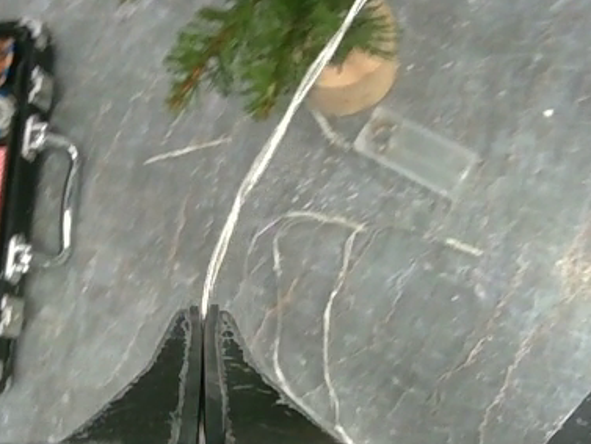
Q1. What is the distance between the camera and point (x=430, y=371) in inches? No need to be exact.
A1. 18 in

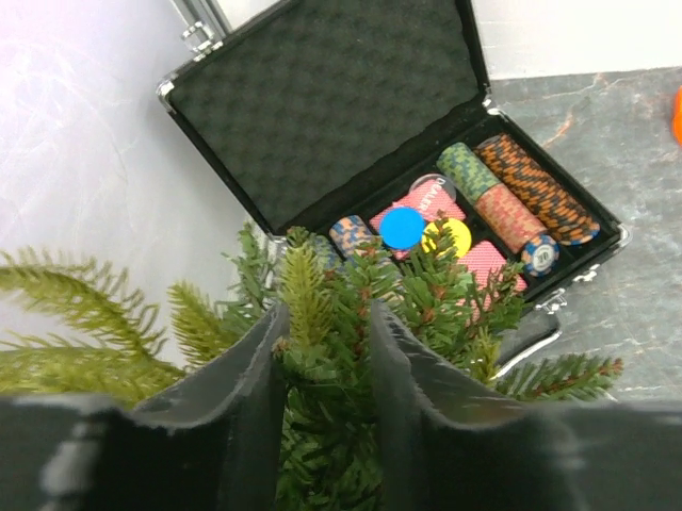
Q2. What is the distance between the camera and point (x=182, y=212) in inches? No need to be exact.
A2. 20 in

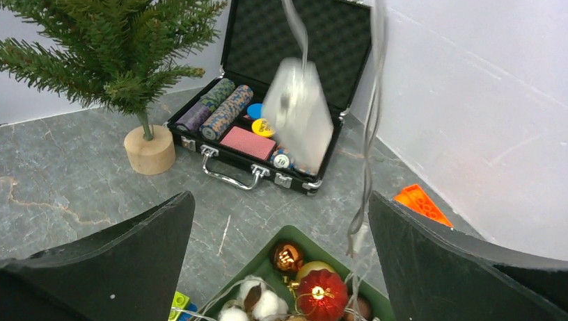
Q3. What is the distance between the camera and point (x=184, y=269) in inches? No need to be exact.
A3. 16 in

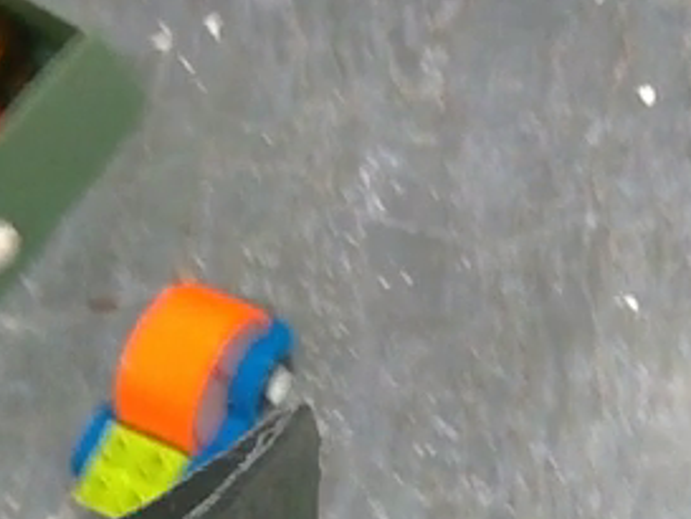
Q4. What is the distance between the camera and point (x=89, y=500) in inches? No need to be exact.
A4. 17 in

